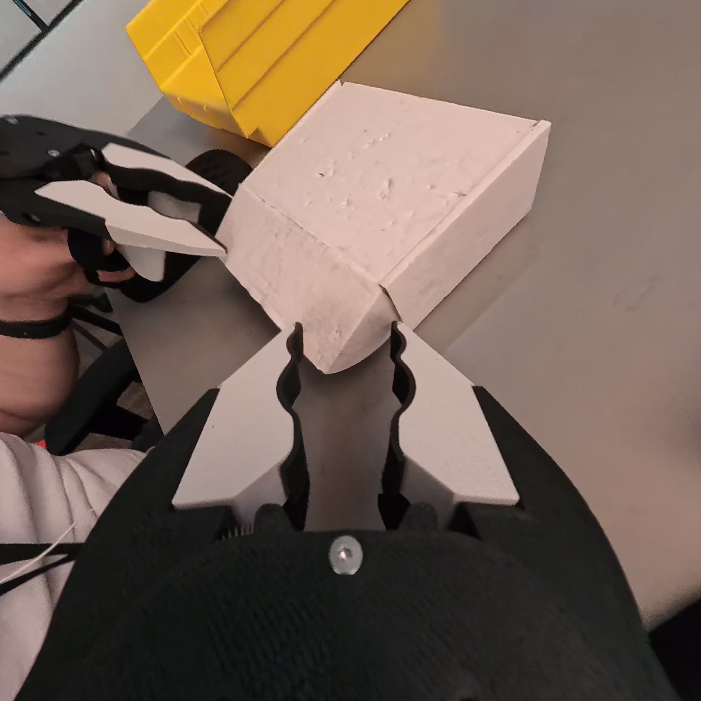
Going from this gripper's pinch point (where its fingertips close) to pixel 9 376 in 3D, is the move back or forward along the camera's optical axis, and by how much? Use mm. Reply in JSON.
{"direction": "forward", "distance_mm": 124}

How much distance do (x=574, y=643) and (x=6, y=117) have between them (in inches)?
13.81

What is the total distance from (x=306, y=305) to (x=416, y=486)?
4.29 inches

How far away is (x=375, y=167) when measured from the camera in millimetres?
160

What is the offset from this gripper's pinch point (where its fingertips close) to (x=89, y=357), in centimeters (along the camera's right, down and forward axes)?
(-138.0, 5.1, 140.3)

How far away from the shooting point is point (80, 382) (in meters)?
0.465

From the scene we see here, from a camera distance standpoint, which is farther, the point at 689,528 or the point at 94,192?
the point at 94,192

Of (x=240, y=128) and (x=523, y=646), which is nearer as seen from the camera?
(x=523, y=646)

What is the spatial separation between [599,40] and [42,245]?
0.417m

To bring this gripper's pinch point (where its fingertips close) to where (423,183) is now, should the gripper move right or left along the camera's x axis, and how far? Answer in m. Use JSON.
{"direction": "right", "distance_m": 0.037}

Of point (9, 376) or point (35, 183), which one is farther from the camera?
point (9, 376)

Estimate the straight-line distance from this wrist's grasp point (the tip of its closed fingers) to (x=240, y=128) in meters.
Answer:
0.254

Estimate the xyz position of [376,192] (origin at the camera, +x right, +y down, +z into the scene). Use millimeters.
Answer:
(14, -82, 153)

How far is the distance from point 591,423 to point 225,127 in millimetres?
403

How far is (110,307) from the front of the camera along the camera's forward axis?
5.306ft

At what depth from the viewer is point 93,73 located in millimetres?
1829

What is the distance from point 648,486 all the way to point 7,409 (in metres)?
0.494

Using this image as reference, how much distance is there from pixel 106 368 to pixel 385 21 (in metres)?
0.579

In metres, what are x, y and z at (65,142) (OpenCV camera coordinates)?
(-0.187, -0.136, 0.193)

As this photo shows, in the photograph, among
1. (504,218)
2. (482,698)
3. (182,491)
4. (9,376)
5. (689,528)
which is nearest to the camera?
(482,698)

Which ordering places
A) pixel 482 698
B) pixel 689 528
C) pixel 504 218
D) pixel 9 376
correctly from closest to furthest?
pixel 482 698 → pixel 689 528 → pixel 504 218 → pixel 9 376

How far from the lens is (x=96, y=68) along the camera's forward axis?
1.827 meters

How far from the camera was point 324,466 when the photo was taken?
0.167 meters

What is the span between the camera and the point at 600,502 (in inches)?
4.70

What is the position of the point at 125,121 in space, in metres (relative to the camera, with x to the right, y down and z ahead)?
(-1.544, -1.574, 2.020)

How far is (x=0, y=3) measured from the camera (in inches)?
61.21

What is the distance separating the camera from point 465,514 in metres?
0.062
